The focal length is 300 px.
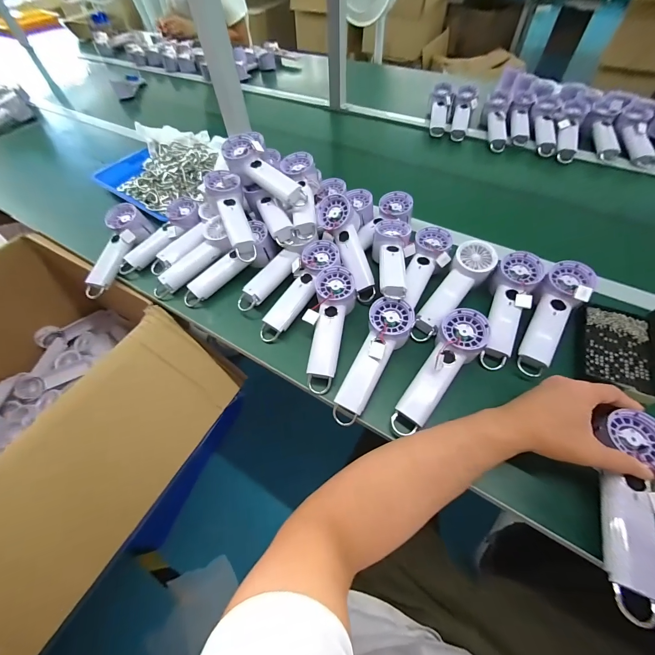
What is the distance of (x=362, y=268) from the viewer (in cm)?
51.8

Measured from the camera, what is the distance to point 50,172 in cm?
116.7

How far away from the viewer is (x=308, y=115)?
1.048 meters

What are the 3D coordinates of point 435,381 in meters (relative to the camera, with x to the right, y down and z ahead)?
(0.145, 0.072, 0.400)

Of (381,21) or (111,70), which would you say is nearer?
(381,21)

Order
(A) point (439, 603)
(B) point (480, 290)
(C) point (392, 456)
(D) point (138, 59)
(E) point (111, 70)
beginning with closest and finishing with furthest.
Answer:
(C) point (392, 456) → (A) point (439, 603) → (B) point (480, 290) → (D) point (138, 59) → (E) point (111, 70)

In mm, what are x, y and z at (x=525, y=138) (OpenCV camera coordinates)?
(516, -492, 778)

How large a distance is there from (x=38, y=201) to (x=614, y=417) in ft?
5.975

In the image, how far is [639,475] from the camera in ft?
1.013

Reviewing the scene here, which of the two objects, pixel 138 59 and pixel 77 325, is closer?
pixel 77 325

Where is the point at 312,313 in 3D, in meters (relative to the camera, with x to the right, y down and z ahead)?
(-0.024, -0.022, 0.464)

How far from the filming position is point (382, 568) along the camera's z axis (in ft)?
1.391

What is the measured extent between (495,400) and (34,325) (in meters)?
1.187

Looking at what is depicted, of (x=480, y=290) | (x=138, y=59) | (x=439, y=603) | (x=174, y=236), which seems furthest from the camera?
(x=138, y=59)

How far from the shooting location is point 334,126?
105.2 cm

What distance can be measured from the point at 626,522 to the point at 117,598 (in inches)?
49.82

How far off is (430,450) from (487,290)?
11.96 inches

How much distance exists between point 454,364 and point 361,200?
37.2cm

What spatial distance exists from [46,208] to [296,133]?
1062 millimetres

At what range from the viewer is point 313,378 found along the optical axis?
1.434 feet

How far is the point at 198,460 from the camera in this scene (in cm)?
104.4

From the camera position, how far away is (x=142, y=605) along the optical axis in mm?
909

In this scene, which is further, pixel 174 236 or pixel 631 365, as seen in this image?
pixel 174 236
